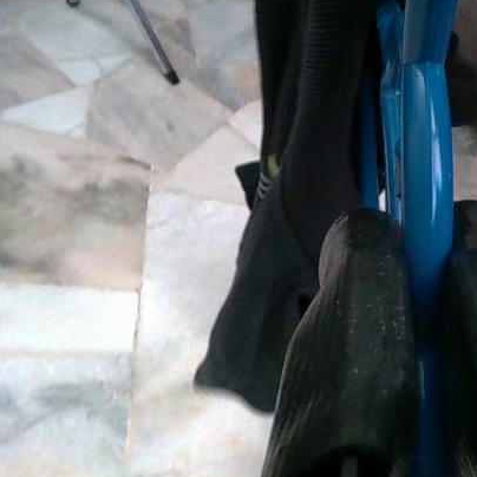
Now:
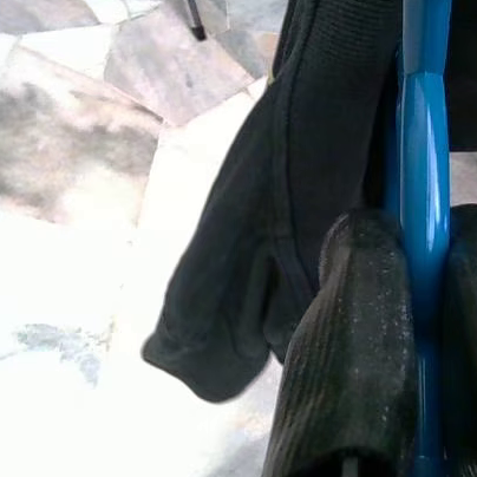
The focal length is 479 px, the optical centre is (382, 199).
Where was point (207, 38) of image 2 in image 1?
[180, 81]
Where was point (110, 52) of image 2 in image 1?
[89, 111]
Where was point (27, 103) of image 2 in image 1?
[18, 174]
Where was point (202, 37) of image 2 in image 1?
[175, 80]
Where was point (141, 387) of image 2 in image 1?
[170, 428]
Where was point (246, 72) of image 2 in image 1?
[223, 106]
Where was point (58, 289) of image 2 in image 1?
[75, 348]
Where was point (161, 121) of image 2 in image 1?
[148, 168]
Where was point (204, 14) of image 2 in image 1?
[174, 58]
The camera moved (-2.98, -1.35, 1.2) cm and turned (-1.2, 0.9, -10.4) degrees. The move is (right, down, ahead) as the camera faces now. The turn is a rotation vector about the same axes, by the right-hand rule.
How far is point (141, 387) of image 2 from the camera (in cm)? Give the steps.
In image 1: (170, 428)
Lens distortion: small
Corrected for the turn = (170, 428) rotated by (1.2, -0.9, 10.4) degrees = (126, 375)
Disparity in x = 126 − 141 = -15 px
Pixels from centre = 126 − 382 = -256 px
Depth = (focal length × move right − pixels from centre × move ahead) ÷ disparity = (479 × (-2.98) − (-256) × 1.2) ÷ (-15) = (-1427.42 − (-307.2)) ÷ (-15) = -1120.22 ÷ (-15) = 74.7 cm
